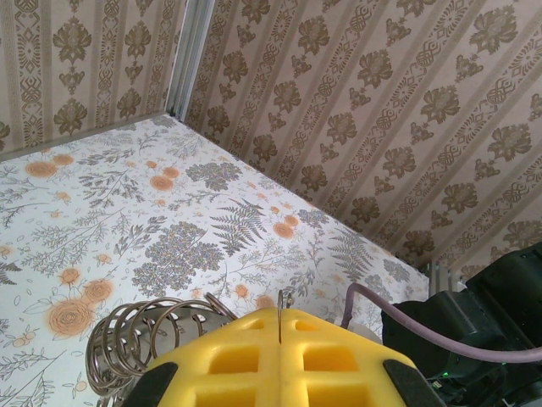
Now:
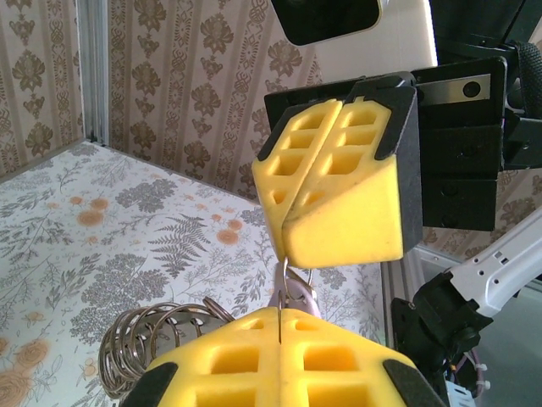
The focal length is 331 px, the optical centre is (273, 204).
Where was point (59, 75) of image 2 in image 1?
[160, 48]
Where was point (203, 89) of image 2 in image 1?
[287, 86]
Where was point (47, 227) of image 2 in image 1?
[123, 182]
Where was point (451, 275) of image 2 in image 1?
moved
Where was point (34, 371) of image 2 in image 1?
[97, 307]
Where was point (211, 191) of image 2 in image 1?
[273, 184]
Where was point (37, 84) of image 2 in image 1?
[141, 53]
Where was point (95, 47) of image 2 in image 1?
[196, 29]
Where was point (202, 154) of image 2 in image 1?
[270, 148]
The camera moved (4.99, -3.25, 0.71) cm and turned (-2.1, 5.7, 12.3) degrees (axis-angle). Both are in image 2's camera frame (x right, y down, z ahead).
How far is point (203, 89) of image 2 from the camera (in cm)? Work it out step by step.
Same point in image 1: (287, 86)
Lens distortion: small
Without the rotation = (287, 86) rotated by (2.1, -5.7, -12.3) degrees = (227, 75)
Disparity in x = 227 − 203 = 24 px
Pixels from centre = 227 − 273 = -46 px
Depth = (focal length × move right − pixels from centre × move ahead) ÷ disparity = (331 × 4.99 − (-46) × 0.71) ÷ 24 = (1651.69 − (-32.66)) ÷ 24 = 1684.35 ÷ 24 = 70.2 cm
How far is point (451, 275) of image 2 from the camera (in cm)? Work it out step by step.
Same point in image 1: it moved, so can't triangulate
Estimated depth ≈ 43.8 cm
